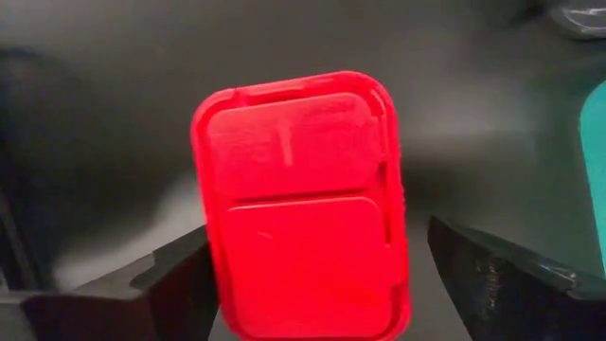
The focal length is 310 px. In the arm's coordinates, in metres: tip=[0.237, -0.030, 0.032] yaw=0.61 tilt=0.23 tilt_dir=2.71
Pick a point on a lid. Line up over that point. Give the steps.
Lid: pixel (295, 136)
Where the gripper would land: (334, 226)
Offset right in the picture ≈ -0.008 m
Offset up in the picture ≈ 0.032 m
Picture right, in the arm's axes = (cos(yaw), sin(yaw)) = (cos(0.61), sin(0.61)) = (0.820, 0.573)
Picture up, in the arm's axes = (-sin(yaw), cos(yaw)) = (-0.573, 0.820)
Move = offset right × picture right + offset up × picture up = -0.008 × (0.820, 0.573) + 0.032 × (-0.573, 0.820) = (-0.025, 0.022) m
Target = tip + move = (0.237, -0.030) + (-0.025, 0.022) = (0.212, -0.008) m
Length of the move = √((-0.025)² + 0.022²) = 0.033 m
Lined up before moving (within 0.02 m)? 0.033 ≥ 0.02, so no
